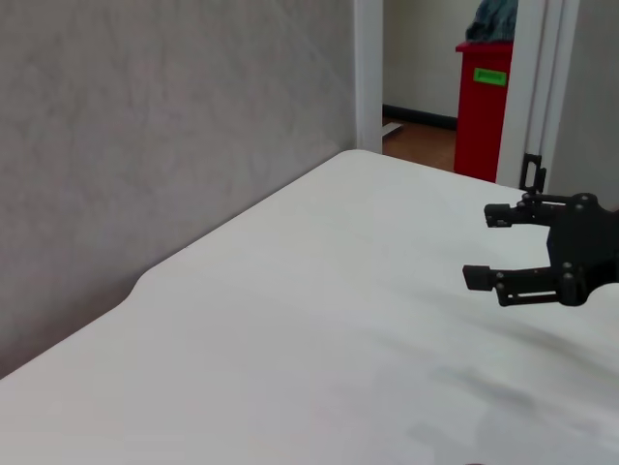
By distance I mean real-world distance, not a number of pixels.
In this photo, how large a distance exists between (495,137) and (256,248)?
137.6 cm

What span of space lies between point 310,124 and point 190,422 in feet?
1.53

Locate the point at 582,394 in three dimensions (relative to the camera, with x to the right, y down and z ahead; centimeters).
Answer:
(21.9, 12.5, 46.6)

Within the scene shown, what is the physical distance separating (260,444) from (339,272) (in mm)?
223

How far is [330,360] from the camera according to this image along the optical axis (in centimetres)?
51.8

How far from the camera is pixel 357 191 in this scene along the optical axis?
2.522 feet

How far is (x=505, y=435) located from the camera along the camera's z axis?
440mm

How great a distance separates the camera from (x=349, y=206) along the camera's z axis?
0.74 metres

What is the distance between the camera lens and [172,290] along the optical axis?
618mm

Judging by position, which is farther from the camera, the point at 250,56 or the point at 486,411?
the point at 250,56

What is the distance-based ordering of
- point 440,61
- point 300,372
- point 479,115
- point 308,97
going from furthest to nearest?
1. point 440,61
2. point 479,115
3. point 308,97
4. point 300,372

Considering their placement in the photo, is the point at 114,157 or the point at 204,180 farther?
the point at 204,180

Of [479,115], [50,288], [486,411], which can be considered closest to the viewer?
[486,411]

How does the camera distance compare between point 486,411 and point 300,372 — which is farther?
point 300,372

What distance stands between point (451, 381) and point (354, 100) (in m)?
0.51

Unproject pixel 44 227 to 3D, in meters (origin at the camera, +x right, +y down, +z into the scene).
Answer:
(-0.241, -0.007, 0.554)

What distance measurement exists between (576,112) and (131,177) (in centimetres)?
137.4

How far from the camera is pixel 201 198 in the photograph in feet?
2.28

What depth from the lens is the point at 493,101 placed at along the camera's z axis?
1790 mm

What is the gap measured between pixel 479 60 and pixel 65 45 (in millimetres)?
1484

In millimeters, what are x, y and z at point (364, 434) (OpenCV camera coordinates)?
(46, 151, 450)

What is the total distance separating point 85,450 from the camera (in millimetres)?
455

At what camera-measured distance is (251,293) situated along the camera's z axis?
606mm
